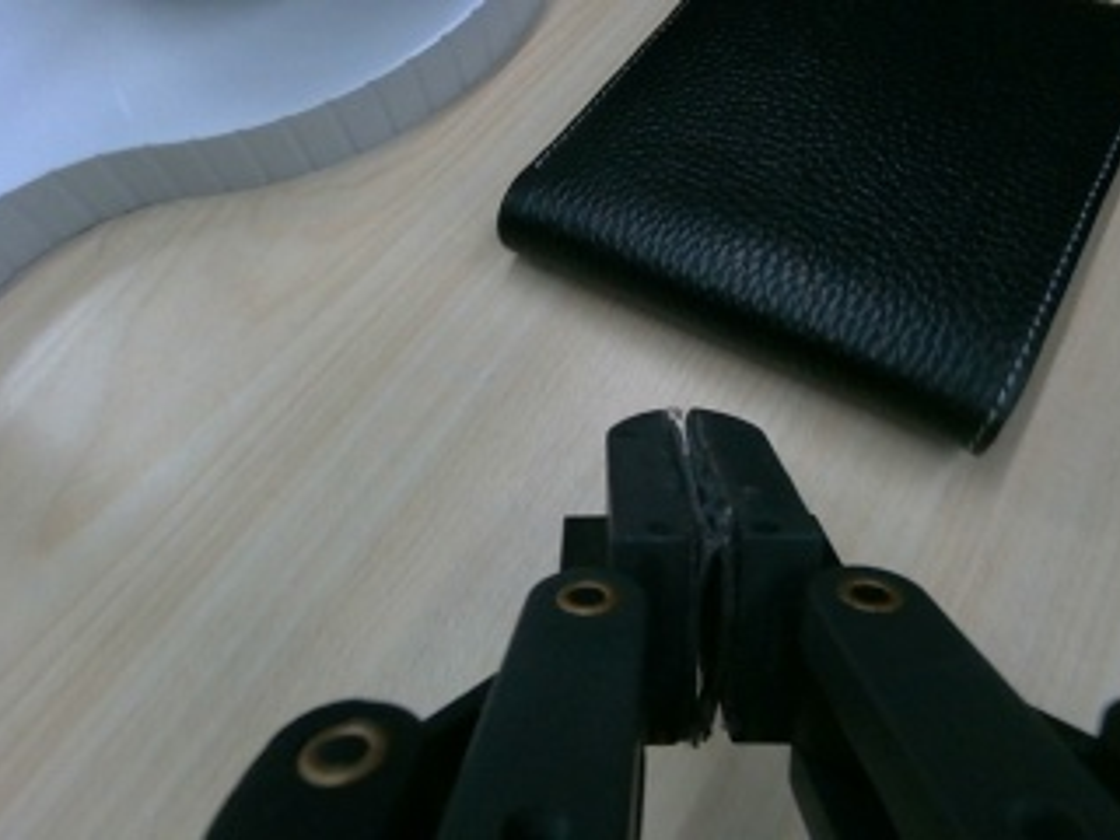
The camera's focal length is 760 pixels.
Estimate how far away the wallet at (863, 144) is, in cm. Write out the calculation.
Physical span ≈ 9.6 cm
Edge pixels: (643, 48), (1082, 241)
Apparent span = √((1082 - 643)² + (241 - 48)²) = 480 px
Distance = focal length · physical span / apparent span = 760 · 9.6 / 480 = 15.2 cm
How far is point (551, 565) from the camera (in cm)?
12.8
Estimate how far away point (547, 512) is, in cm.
13.2
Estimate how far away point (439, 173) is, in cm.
17.1
